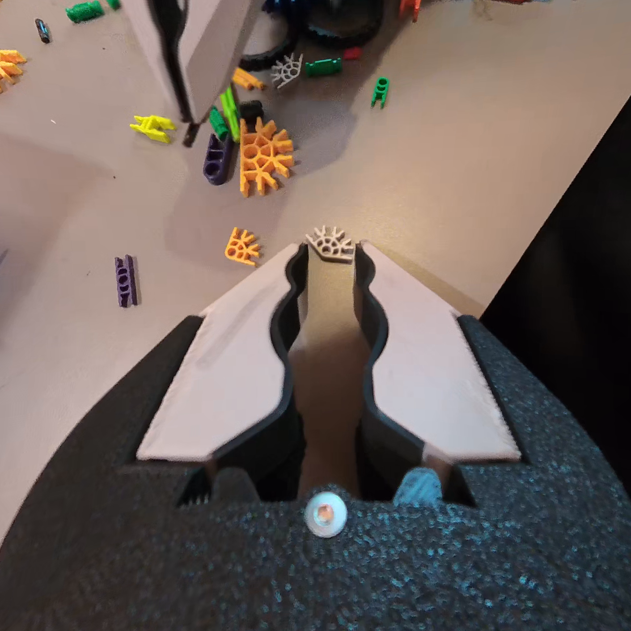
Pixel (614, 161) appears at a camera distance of 5.7 inches.
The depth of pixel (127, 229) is 6.5 inches.
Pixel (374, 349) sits 4.2 inches from the camera.
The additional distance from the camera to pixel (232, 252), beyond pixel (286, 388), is 3.2 inches.
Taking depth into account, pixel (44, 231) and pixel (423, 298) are 6.8 inches apart.
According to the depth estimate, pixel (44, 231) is 6.7 inches from the camera.
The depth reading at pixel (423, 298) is 3.9 inches.
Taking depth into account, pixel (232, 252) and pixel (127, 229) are 2.0 inches apart.
